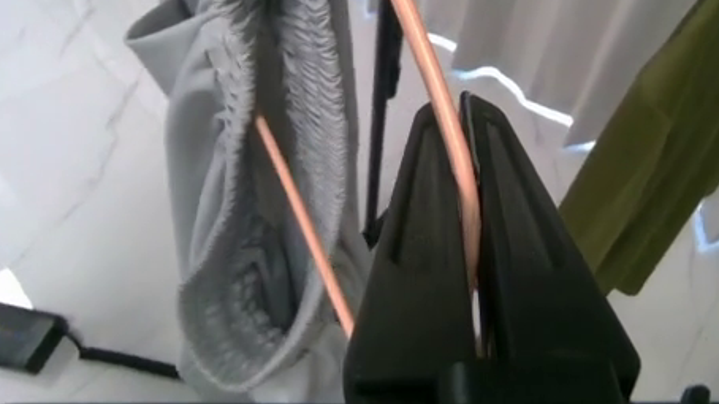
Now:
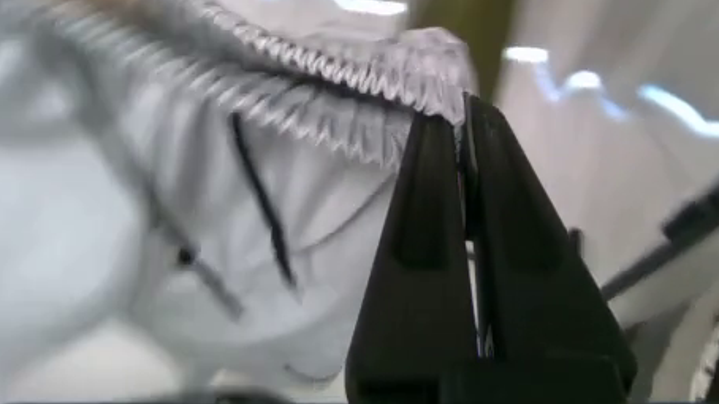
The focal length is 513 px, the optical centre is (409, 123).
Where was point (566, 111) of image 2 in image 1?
[715, 266]
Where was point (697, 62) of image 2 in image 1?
out of view
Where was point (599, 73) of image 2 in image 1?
out of view
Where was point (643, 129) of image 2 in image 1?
out of view
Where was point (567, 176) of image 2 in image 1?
[704, 331]
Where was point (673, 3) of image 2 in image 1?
out of view
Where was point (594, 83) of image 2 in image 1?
out of view
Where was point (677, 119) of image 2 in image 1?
out of view
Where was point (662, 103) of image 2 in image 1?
out of view
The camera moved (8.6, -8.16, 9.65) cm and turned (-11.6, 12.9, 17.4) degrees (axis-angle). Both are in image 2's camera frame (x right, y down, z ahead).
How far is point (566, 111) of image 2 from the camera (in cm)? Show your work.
Same point in image 1: (715, 266)
Lens distortion: small
With the camera's turn undone = (715, 266) rotated by (11.6, -12.9, -17.4) degrees = (582, 82)
Disparity in y = 82 - 111 = -29 px
Pixels from centre = 82 - 123 = -41 px
Depth = (focal length × move down - pixels from centre × move ahead) / disparity = (513 × (-8.16) - (-41) × 9.65) / (-29) = (-4186.08 - (-395.65)) / (-29) = -3790.43 / (-29) = 130.7 cm
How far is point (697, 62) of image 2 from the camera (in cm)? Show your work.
Same point in image 1: out of view, so can't triangulate
Depth ≈ 116.1 cm
